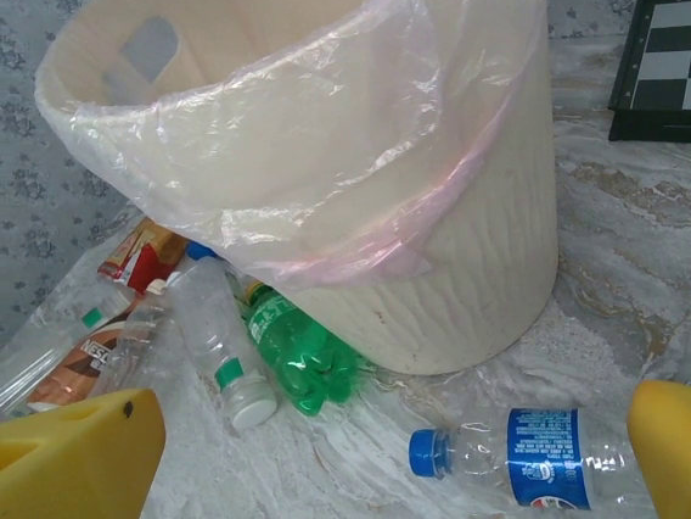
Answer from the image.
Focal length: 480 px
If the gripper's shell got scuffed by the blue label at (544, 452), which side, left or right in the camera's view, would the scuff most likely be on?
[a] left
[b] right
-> b
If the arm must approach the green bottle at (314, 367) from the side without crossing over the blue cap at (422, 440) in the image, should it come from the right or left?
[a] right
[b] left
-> b
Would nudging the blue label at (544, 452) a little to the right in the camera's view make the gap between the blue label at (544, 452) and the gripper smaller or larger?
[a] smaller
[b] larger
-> b
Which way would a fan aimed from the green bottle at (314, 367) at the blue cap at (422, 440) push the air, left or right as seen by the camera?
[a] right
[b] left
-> a
